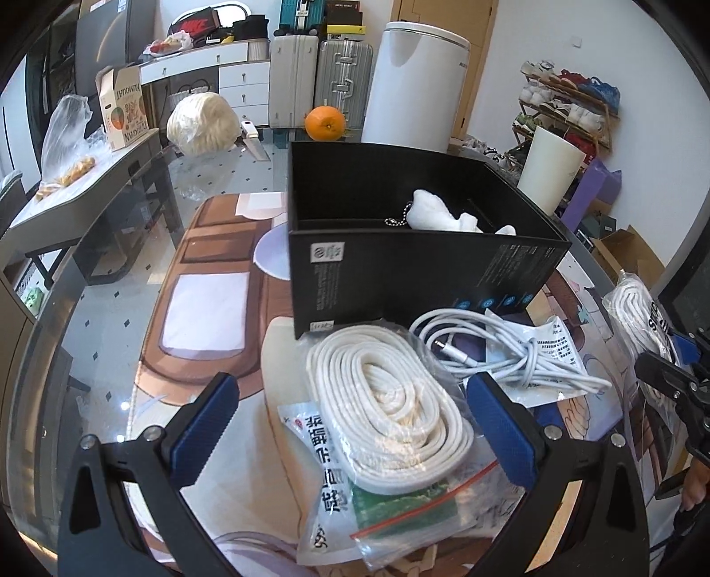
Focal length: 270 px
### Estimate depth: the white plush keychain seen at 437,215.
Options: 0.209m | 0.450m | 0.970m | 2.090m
0.209m

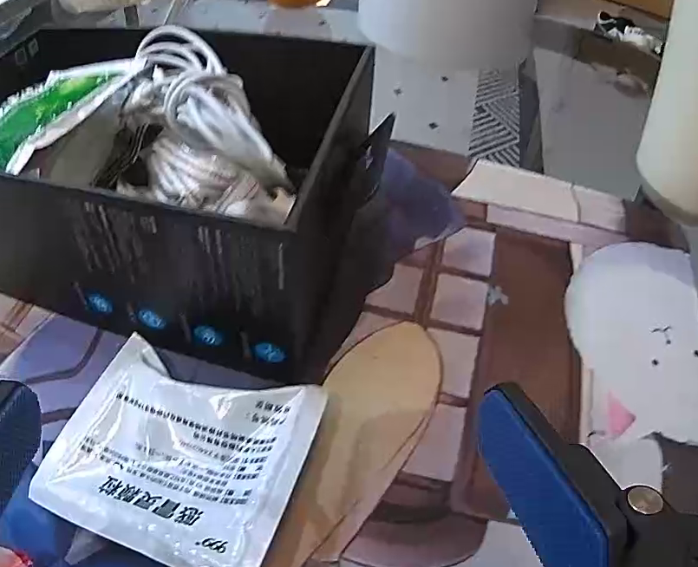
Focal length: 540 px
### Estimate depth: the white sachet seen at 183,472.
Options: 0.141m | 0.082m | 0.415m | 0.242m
0.141m

